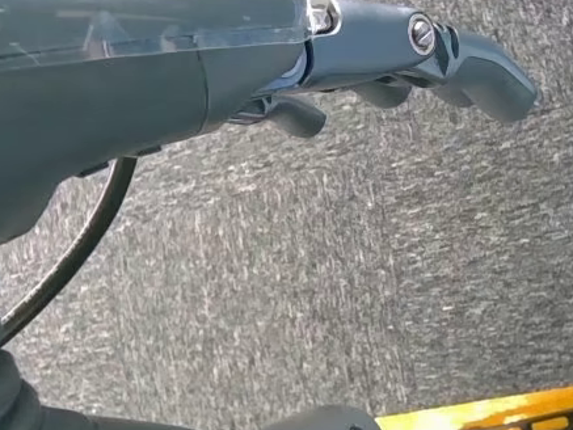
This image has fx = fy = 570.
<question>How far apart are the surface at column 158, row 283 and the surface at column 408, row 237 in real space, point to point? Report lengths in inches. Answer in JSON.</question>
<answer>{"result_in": 15.8}</answer>
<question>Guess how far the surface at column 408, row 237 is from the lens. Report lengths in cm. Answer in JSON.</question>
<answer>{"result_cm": 69.8}</answer>
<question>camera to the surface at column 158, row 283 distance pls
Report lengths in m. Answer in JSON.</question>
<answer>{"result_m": 0.896}</answer>
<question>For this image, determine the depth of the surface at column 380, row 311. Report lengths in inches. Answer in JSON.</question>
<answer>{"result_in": 27.9}</answer>
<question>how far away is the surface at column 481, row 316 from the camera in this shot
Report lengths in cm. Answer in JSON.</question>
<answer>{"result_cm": 64.2}</answer>
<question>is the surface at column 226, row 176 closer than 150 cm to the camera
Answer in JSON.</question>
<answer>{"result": true}</answer>
